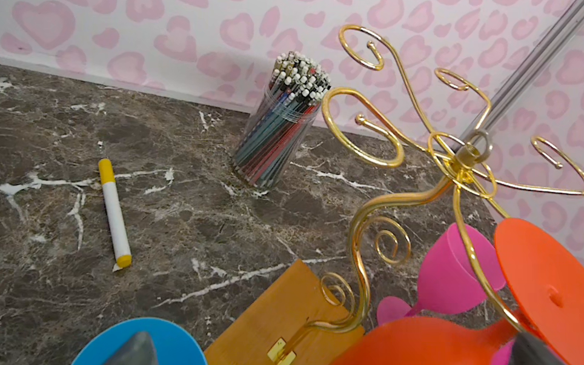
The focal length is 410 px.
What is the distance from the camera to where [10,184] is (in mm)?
486

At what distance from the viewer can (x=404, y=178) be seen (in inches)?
32.24

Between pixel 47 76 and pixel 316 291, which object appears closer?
pixel 316 291

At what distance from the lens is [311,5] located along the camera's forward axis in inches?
25.69

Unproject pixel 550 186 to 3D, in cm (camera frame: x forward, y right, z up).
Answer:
(83.4, 55.6, -0.7)

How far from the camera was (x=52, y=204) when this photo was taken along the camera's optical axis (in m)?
0.49

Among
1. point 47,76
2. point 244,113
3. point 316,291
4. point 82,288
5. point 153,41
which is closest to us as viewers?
point 82,288

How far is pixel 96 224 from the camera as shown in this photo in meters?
0.50

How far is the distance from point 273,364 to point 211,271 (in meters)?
0.13

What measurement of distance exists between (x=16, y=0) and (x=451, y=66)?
75.9 centimetres

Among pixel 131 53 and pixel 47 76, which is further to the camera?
pixel 131 53

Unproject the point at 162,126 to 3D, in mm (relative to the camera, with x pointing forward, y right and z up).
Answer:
(631, -193, 83)

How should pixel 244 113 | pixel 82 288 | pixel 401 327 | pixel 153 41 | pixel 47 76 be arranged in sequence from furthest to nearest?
pixel 244 113 > pixel 153 41 > pixel 47 76 > pixel 82 288 > pixel 401 327

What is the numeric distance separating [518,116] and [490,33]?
0.22m

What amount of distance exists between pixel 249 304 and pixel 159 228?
0.14 meters

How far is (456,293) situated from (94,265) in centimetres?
40.0

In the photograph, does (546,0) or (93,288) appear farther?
(546,0)

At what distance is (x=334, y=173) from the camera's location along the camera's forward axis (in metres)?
0.73

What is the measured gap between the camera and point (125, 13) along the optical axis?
0.60 m

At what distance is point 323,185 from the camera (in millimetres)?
701

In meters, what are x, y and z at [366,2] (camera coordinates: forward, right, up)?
(0.669, 0.131, 0.294)

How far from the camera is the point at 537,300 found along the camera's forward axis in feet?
0.58

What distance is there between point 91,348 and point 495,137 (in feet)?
3.09
